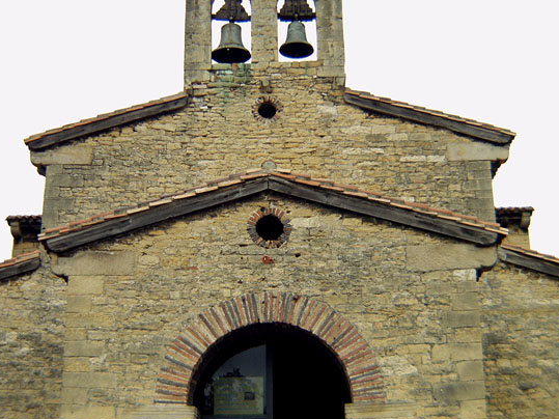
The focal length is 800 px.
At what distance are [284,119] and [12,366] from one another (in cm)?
502

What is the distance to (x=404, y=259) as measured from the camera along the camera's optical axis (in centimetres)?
834

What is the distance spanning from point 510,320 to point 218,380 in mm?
3969

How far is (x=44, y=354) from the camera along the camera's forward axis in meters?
10.4

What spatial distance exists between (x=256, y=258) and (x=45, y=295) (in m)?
3.78

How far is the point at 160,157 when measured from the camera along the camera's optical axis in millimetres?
11495

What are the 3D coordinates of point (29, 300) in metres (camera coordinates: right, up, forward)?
(-3.33, -1.21, 10.68)

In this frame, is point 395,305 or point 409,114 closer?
point 395,305

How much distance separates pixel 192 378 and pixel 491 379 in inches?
162

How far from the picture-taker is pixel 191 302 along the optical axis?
8.24 meters

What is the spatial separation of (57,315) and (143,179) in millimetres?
2212

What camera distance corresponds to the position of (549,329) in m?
10.4

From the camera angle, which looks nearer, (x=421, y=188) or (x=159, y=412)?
(x=159, y=412)

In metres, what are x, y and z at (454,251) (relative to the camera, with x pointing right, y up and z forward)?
(1.80, -0.43, 8.34)

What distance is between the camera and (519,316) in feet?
34.4

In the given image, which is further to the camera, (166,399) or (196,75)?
(196,75)

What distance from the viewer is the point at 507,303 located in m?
10.6

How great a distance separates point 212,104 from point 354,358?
511 cm

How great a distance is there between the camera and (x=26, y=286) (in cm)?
1073

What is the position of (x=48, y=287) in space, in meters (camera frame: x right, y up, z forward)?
(-3.10, -1.05, 10.76)

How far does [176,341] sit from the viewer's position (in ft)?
26.6
